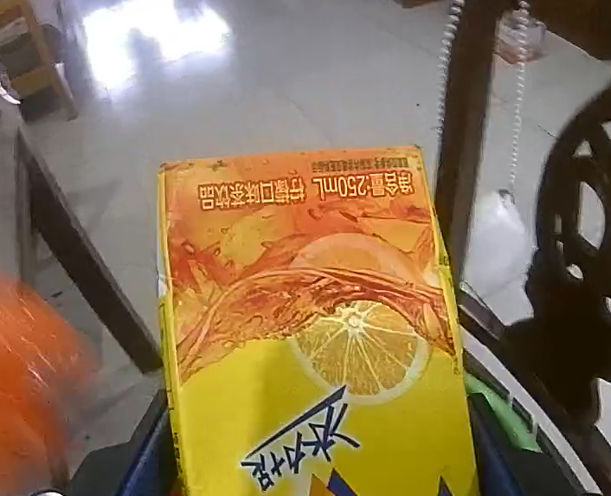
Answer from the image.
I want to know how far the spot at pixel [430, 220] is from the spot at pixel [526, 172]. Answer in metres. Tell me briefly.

The straight-line distance between the spot at pixel [430, 220] and the spot at pixel [526, 172] is 1.446m.

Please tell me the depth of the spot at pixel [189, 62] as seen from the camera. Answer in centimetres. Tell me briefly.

Looking through the camera, the spot at pixel [189, 62] is about 216.4cm away.

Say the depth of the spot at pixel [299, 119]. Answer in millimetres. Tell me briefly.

The spot at pixel [299, 119] appears at a camera distance of 1729mm.

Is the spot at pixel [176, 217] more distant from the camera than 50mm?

Yes

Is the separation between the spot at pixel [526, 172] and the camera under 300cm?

Yes

